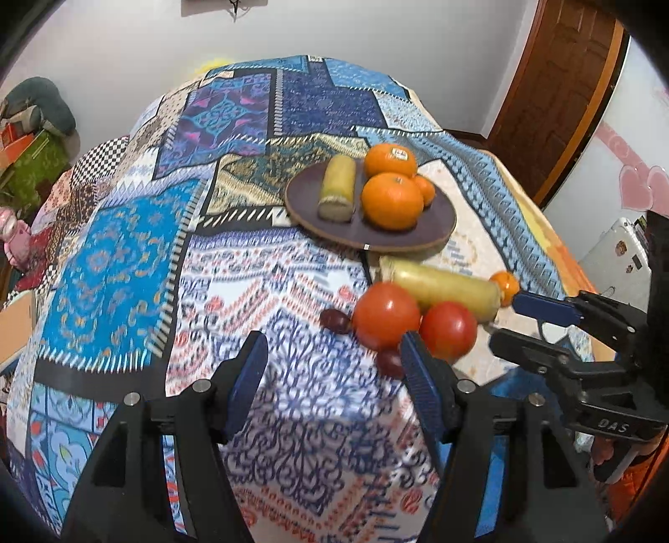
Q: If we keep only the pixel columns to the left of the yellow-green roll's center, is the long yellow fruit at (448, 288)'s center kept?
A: No
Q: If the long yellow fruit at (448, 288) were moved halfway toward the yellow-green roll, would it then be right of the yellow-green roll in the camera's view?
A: Yes
